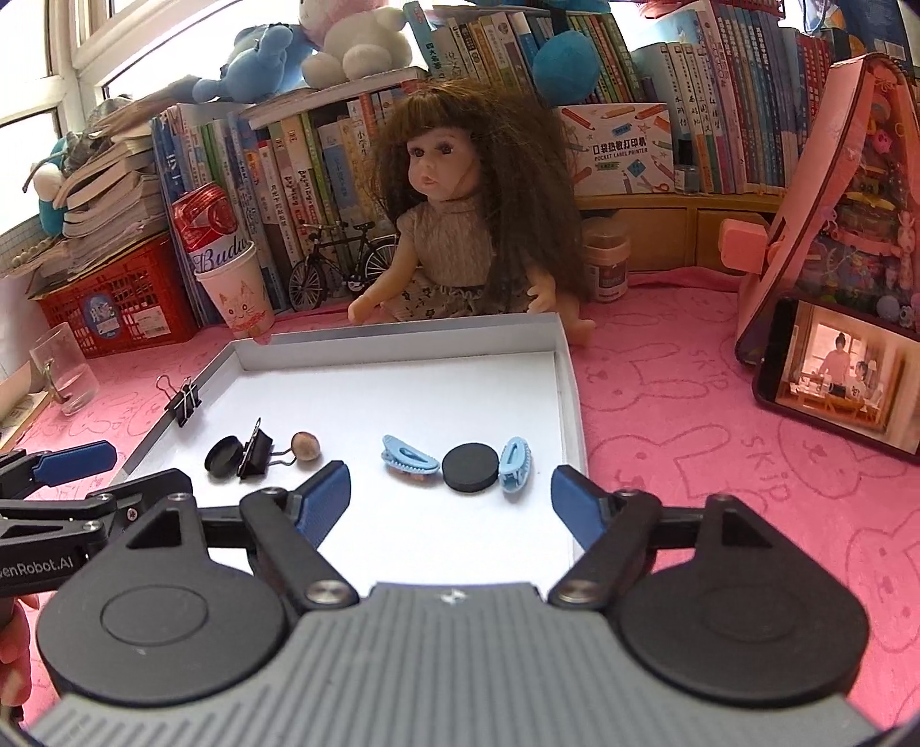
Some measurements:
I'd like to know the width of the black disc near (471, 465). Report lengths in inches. 1.3 inches
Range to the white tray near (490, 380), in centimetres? 31.1 centimetres
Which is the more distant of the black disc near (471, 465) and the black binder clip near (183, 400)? the black binder clip
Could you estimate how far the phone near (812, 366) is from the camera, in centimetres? 21.0 centimetres
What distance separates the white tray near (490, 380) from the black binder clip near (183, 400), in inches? 9.7 inches
